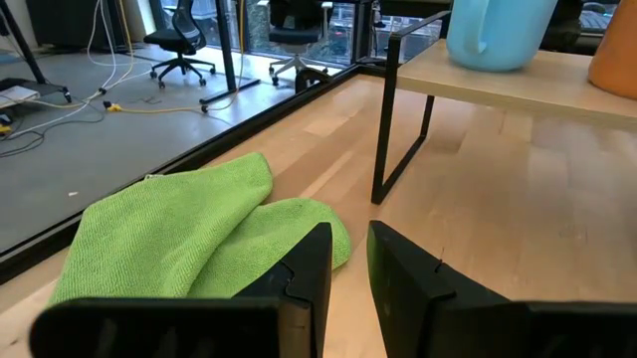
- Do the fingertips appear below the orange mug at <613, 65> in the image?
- Yes.
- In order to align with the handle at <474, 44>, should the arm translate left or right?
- Confirmed: right.
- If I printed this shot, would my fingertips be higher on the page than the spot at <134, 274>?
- Yes.
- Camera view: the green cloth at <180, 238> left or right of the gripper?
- The answer is left.
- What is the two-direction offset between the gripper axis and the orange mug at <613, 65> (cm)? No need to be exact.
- Move 23cm right and 6cm up.
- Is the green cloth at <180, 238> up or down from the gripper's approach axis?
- You'd move down.
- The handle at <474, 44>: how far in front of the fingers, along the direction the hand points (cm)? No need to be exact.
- Around 20cm to go.
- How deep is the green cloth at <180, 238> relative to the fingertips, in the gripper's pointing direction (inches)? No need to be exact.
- About 6in.
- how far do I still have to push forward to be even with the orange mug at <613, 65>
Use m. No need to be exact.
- About 0.18m, forward only.
